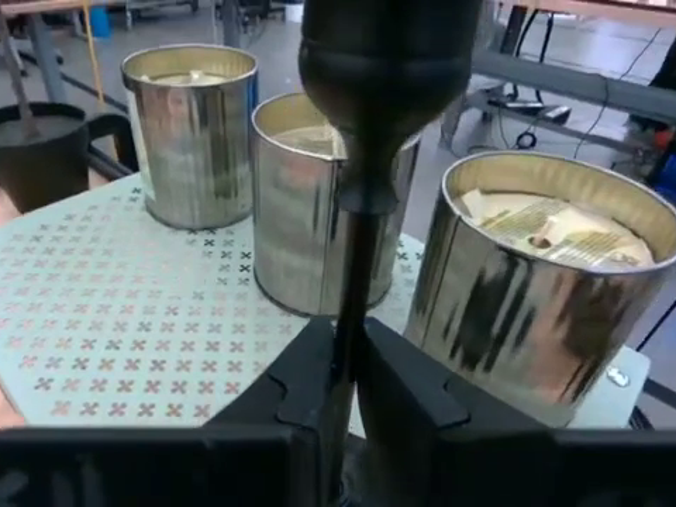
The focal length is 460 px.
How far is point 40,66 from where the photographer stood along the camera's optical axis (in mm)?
2118

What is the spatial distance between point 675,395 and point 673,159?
3.194ft

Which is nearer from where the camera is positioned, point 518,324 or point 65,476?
point 65,476

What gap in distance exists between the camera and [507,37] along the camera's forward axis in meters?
2.571

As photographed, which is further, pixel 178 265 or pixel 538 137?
pixel 538 137

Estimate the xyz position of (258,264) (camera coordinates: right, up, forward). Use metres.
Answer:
(-0.040, -0.005, 0.228)

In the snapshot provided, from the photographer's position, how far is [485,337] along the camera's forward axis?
152 millimetres

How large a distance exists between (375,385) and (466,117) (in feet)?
9.687

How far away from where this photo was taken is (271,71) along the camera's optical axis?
11.065ft

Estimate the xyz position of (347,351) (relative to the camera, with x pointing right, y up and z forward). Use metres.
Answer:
(0.002, -0.021, 0.098)

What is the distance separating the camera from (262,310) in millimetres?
221

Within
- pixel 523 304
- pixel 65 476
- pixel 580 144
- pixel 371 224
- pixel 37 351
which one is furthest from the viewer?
pixel 580 144

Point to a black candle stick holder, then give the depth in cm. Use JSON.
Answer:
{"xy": [383, 64], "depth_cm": 6.8}

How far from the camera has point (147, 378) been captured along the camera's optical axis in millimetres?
183

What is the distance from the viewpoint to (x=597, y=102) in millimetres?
2169

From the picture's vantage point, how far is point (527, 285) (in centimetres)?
13.5

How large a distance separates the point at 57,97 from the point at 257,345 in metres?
2.608

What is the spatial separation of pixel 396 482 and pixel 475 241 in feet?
0.269
